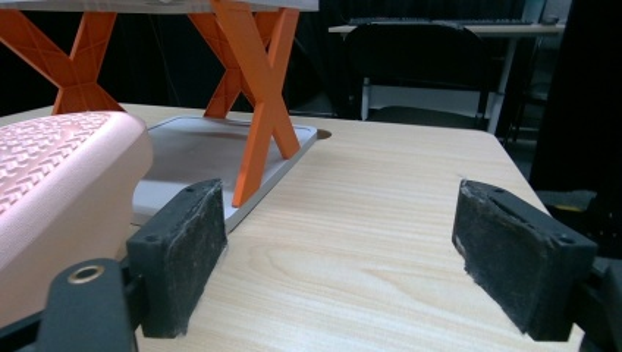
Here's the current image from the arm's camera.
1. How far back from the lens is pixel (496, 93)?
1793 mm
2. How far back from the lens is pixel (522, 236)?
70 mm
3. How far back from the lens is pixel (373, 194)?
303 mm
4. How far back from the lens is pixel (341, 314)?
179 mm
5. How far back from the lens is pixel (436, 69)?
962 mm
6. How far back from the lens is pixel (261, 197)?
292 mm
